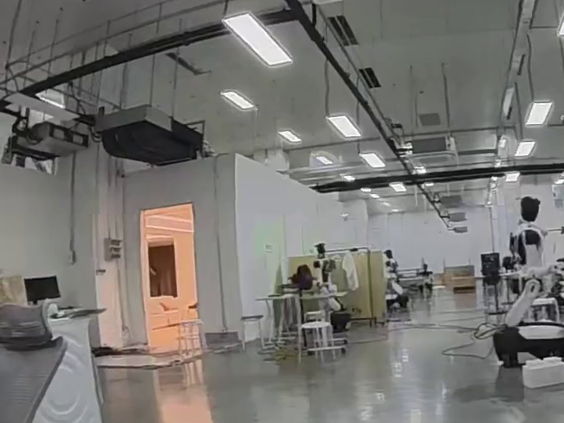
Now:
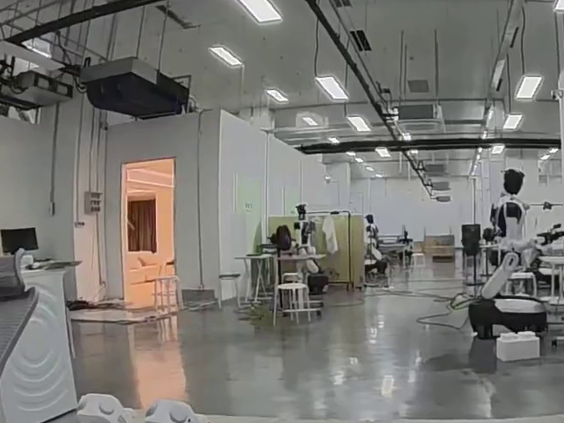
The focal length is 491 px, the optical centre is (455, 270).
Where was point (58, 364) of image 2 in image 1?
[86, 411]
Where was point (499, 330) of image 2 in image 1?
[524, 357]
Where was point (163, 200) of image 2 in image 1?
[182, 245]
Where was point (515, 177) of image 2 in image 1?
[531, 204]
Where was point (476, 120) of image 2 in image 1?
[488, 150]
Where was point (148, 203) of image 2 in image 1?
[168, 248]
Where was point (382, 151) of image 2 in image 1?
[397, 185]
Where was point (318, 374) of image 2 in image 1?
[345, 411]
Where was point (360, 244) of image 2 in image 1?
[381, 280]
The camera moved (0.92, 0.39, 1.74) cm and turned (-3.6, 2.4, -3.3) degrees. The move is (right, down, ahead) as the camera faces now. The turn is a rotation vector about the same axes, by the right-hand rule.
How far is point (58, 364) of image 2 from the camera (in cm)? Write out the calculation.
In image 1: (86, 411)
Lens distortion: too large to triangulate
Depth ~ 212.0 cm
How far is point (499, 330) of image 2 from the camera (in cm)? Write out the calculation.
In image 1: (524, 357)
Lens distortion: small
Without the rotation = (524, 357) rotated by (3.6, -2.4, 3.3) degrees = (498, 328)
Disparity in y = 328 - 330 = -2 px, too small to triangulate
Depth ~ 424.2 cm
